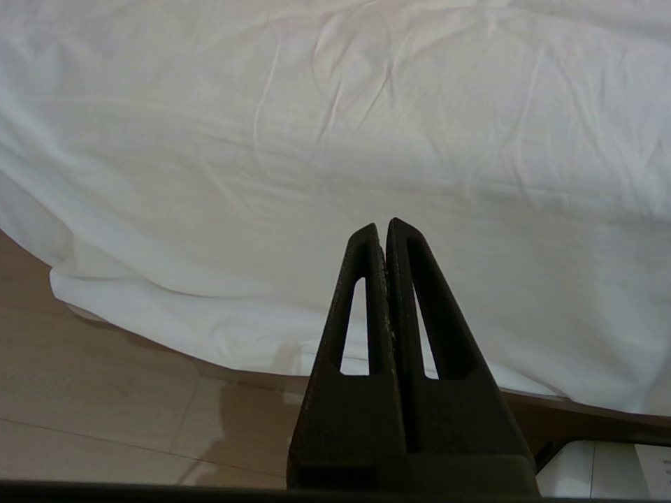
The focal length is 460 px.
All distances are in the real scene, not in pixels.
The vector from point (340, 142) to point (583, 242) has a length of 189 mm.
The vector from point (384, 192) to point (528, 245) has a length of 115 mm.
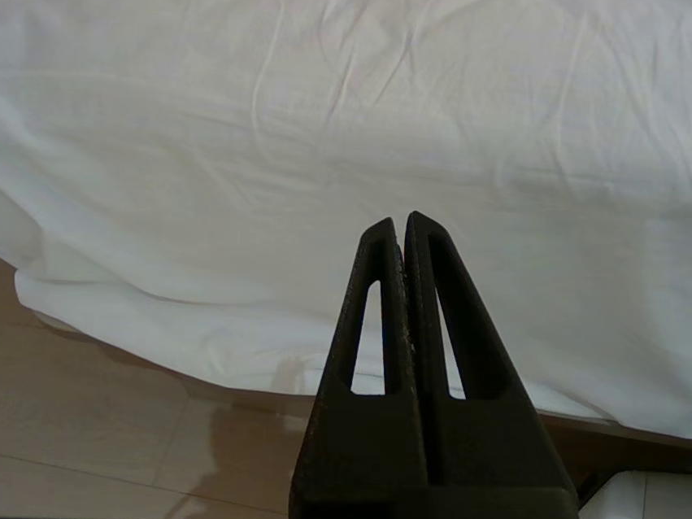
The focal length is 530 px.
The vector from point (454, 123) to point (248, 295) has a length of 240 mm.
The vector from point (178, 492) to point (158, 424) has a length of 103 mm.
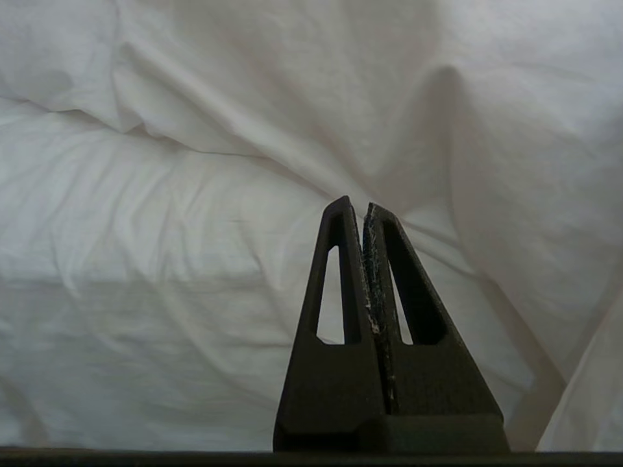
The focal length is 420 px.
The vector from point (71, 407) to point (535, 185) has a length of 416 mm.
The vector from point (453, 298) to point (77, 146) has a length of 319 mm.
